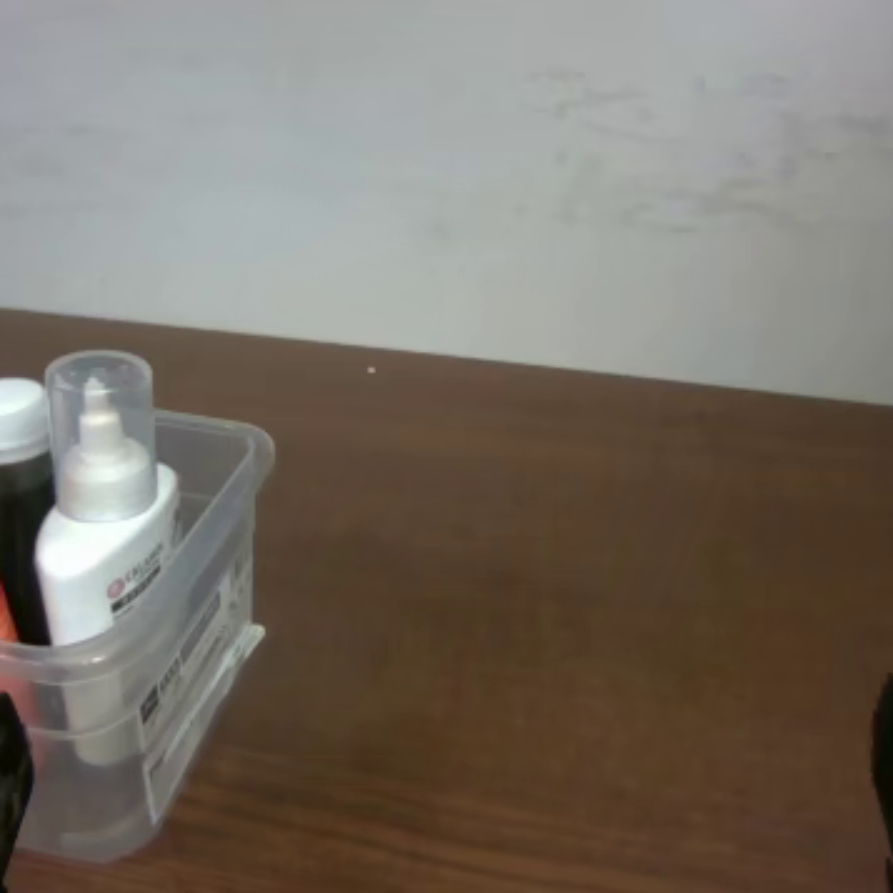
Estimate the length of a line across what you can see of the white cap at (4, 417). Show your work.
Actual size ≈ 2.8 cm
Edge pixels: (0, 381), (10, 461)
Apparent size = sqrt((10 - 0)^2 + (461 - 381)^2) = 81 px
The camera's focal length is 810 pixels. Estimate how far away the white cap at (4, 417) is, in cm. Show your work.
Depth = focal length * actual size / apparent size = 810 * 2.8 / 81 = 28.0 cm
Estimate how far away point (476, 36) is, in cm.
53.4
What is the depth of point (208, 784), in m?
0.28
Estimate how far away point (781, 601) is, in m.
0.39
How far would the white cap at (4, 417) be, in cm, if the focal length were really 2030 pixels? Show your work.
Depth = focal length * actual size / apparent size = 2030 * 2.8 / 81 = 70.2 cm
